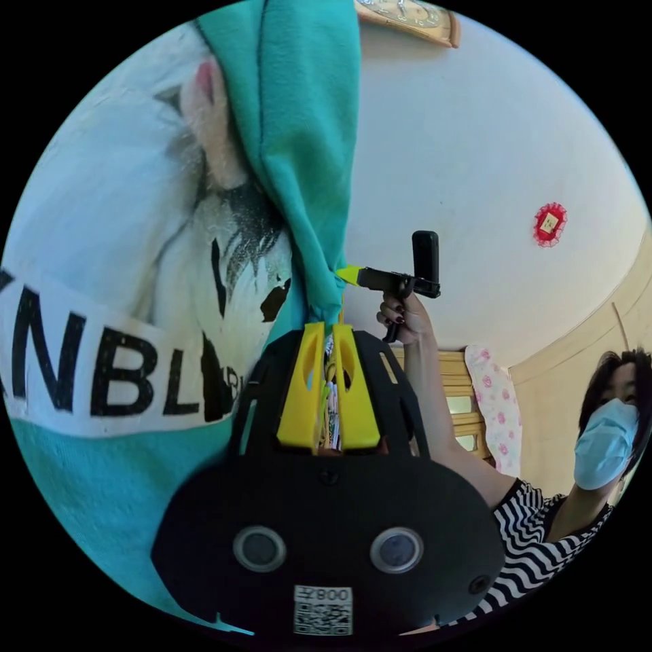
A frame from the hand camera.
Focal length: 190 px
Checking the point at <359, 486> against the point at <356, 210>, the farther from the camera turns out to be the point at <356, 210>.
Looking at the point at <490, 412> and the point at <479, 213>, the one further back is the point at <490, 412>.
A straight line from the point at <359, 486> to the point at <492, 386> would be 89.4 in long.
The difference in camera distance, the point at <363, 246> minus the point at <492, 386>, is -23.1 in.
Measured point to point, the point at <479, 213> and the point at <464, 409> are 66.5 in apart.
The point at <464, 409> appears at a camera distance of 58.5 in.
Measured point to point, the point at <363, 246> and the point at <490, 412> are 75.6 in apart.
